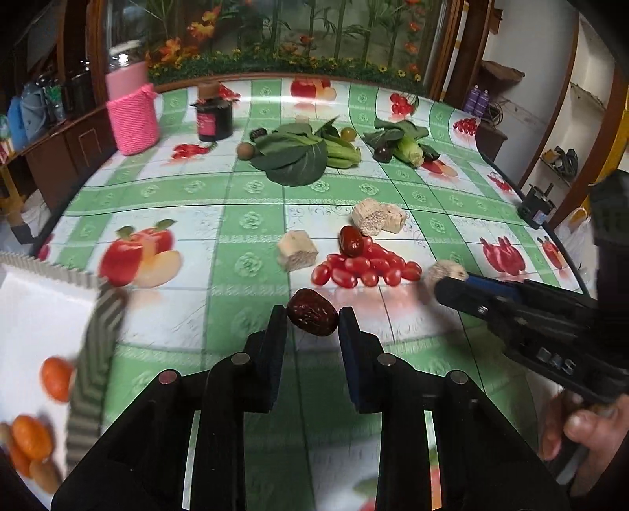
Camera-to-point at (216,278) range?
16.9 centimeters
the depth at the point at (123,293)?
14.6 centimeters
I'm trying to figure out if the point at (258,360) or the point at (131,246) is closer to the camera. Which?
the point at (258,360)
